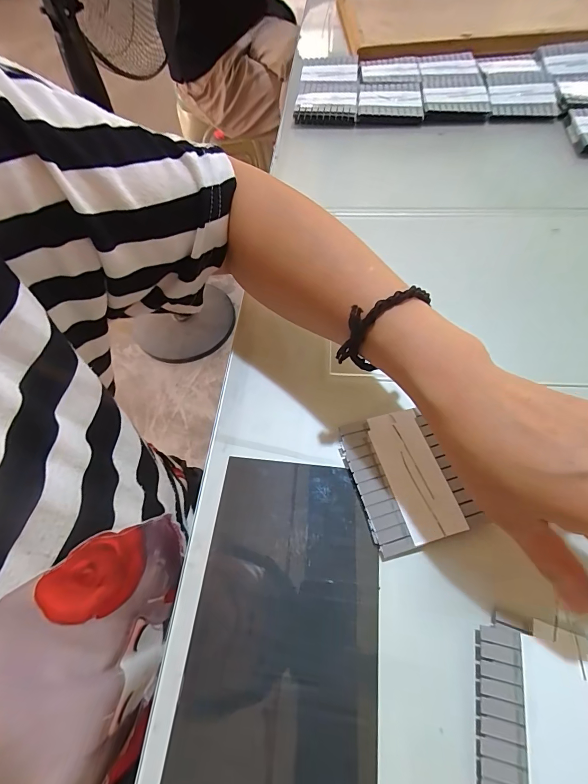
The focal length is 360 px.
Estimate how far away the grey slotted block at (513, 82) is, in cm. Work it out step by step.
Opposite edges: (478, 59), (558, 115)
True size ≈ 13.4 cm
Size in pixels = √((558 − 478)² + (115 − 59)²) = 98 px
Distance from the camera = focal length × true size ÷ size in pixels = 360 × 13.4 ÷ 98 = 49.2 cm
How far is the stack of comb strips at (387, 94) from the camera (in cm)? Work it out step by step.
Opposite edges: (358, 97), (422, 98)
True size ≈ 9.0 cm
Size in pixels = √((422 − 358)² + (98 − 97)²) = 64 px
Distance from the camera = focal length × true size ÷ size in pixels = 360 × 9.0 ÷ 64 = 50.6 cm
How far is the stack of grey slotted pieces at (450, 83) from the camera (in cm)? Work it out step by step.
Opposite edges: (421, 85), (485, 85)
True size ≈ 8.8 cm
Size in pixels = 485 − 421 = 64 px
Distance from the camera = focal length × true size ÷ size in pixels = 360 × 8.8 ÷ 64 = 49.5 cm
